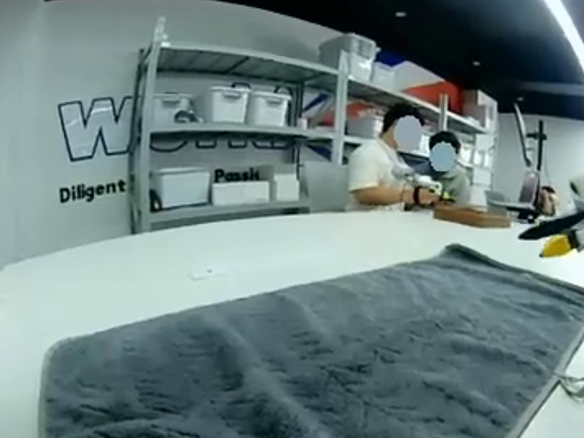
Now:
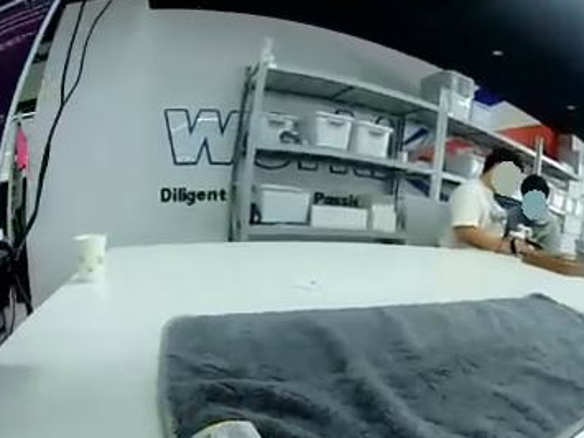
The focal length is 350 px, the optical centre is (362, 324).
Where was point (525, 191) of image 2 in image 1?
[432, 146]
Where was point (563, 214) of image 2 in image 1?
[471, 167]
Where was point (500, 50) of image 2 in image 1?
[403, 11]
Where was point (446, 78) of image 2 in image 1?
[346, 41]
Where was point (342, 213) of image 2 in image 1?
[244, 188]
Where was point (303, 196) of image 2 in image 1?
[203, 176]
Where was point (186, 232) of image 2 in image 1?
[88, 231]
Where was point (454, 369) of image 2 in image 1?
[373, 361]
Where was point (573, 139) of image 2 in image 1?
[478, 94]
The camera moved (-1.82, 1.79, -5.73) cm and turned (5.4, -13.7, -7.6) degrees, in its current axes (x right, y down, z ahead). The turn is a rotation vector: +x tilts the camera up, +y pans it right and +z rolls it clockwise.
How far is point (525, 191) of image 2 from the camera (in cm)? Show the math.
Match in image 1: (432, 146)
Lens distortion: too large to triangulate
Depth by eye ≈ 195.1 cm
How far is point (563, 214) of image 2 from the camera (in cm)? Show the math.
Match in image 1: (471, 167)
Lens distortion: too large to triangulate
Depth by eye ≈ 406.8 cm
